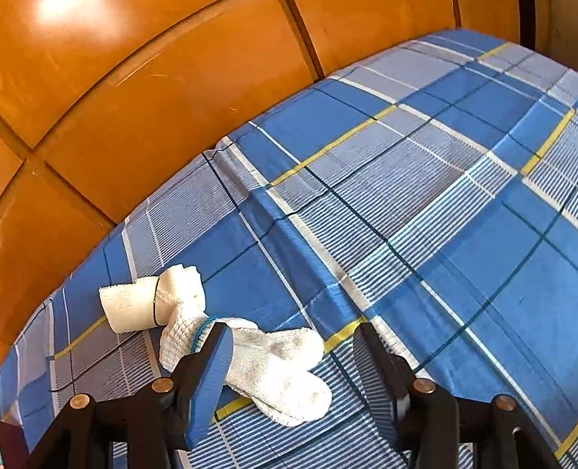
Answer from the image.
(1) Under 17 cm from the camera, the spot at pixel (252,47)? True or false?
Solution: false
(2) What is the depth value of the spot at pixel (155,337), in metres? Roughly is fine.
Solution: around 0.23 m
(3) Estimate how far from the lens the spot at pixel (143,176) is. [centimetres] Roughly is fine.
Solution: around 37 cm
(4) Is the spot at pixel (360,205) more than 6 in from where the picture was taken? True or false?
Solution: true
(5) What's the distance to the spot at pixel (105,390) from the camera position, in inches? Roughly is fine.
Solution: around 8 in
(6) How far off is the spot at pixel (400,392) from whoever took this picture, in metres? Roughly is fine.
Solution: around 0.07 m
